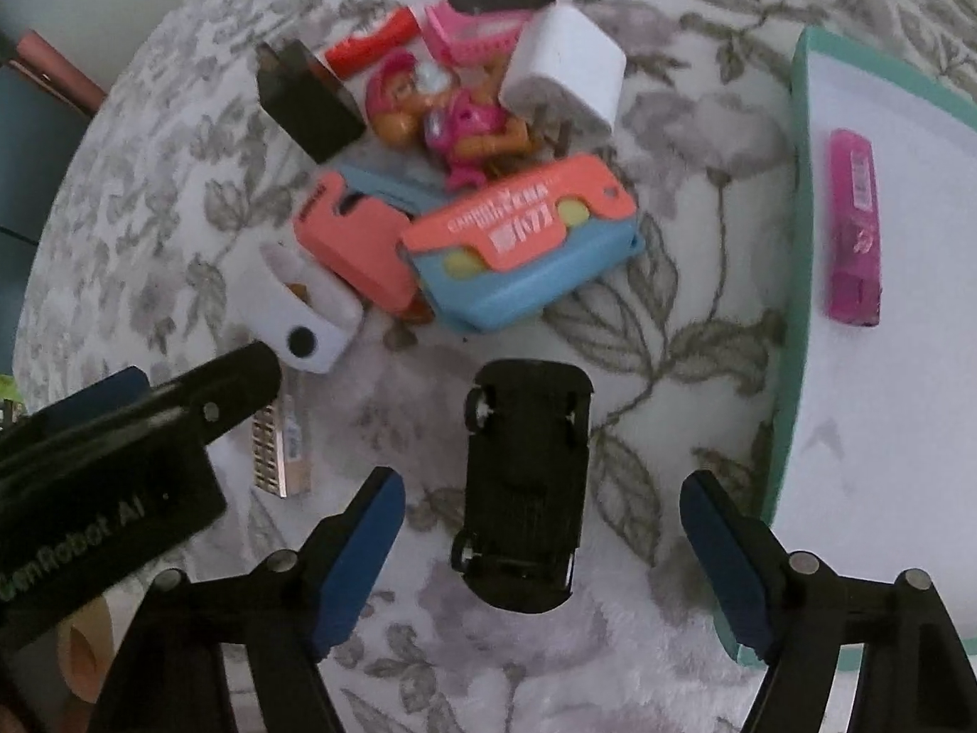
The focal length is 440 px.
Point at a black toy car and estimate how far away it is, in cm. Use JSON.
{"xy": [524, 480], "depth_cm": 11.5}
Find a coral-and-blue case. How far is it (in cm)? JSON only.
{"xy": [524, 238], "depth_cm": 12.3}
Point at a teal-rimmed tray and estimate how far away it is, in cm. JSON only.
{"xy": [792, 353], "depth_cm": 11.6}
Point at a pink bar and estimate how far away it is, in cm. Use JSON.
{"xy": [854, 227], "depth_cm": 12.1}
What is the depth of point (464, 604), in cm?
13.8
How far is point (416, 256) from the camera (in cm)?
11.9
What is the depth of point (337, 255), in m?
0.146
